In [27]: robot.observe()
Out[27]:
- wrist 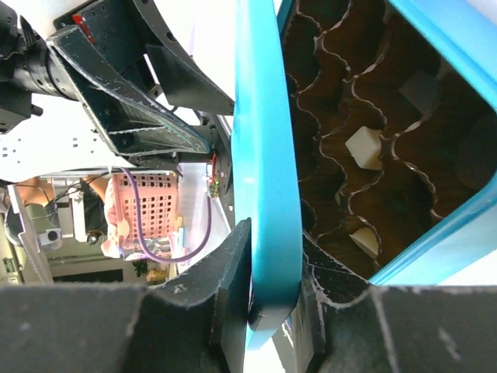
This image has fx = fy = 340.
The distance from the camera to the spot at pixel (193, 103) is 31.2 cm.
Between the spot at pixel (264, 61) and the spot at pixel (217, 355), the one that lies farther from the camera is the spot at pixel (264, 61).
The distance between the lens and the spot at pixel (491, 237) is 13.7 cm.
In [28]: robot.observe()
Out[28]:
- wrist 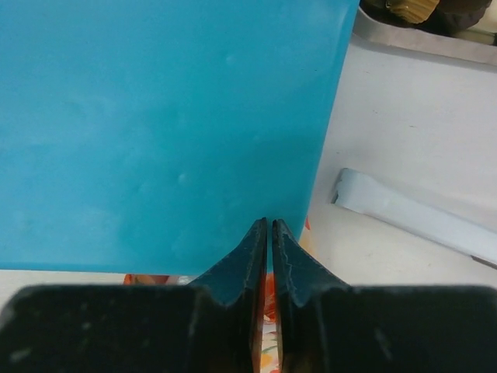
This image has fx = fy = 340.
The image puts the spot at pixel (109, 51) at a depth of 12.1 cm.
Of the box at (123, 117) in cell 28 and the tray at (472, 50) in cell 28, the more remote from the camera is the tray.
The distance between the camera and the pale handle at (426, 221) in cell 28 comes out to 21.2 cm.
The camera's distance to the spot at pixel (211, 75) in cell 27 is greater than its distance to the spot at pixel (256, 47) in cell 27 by 49.4 cm.
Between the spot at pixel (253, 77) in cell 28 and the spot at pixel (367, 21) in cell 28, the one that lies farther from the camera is the spot at pixel (367, 21) in cell 28.
